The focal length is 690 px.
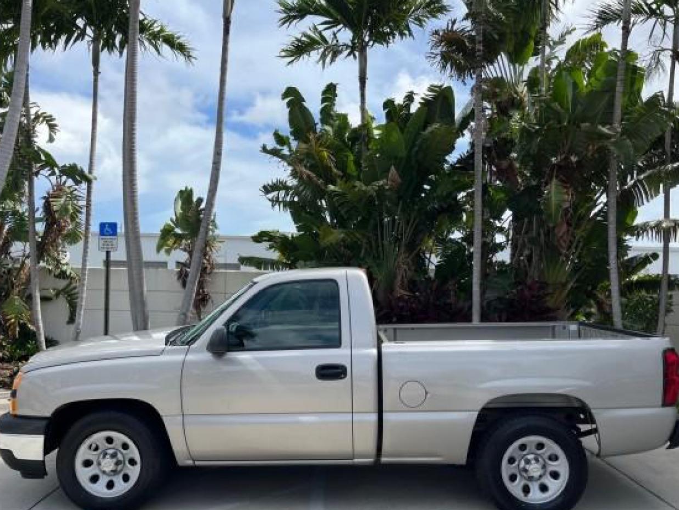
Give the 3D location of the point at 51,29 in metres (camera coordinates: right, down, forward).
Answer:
(-4.93, -3.86, 11.93)

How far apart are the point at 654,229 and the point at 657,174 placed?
0.99 m

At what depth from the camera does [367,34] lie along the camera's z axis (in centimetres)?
1303

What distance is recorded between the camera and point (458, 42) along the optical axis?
10.2 m

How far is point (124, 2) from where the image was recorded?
1163 cm

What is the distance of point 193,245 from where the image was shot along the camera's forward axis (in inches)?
530

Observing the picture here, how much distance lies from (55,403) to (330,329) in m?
2.14

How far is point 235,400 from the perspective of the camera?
202 inches

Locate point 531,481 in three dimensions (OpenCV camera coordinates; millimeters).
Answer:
(1449, 1706, 5172)

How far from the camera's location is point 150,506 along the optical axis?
17.8 ft

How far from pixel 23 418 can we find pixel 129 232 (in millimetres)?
6146

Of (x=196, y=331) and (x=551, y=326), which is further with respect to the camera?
(x=551, y=326)

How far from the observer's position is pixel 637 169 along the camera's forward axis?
11519 mm

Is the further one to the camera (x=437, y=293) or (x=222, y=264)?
(x=222, y=264)

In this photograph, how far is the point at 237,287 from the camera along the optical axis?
44.6ft

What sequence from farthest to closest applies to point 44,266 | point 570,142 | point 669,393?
point 44,266
point 570,142
point 669,393

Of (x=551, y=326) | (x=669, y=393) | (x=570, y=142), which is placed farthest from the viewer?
(x=570, y=142)

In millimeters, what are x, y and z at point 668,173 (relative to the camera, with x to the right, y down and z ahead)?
(5188, -1286, 10930)

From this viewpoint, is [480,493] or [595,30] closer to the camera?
[480,493]

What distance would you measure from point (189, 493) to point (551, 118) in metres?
7.73

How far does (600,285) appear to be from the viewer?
40.3ft

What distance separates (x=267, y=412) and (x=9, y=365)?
29.0 ft

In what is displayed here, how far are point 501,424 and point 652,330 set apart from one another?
25.6 ft
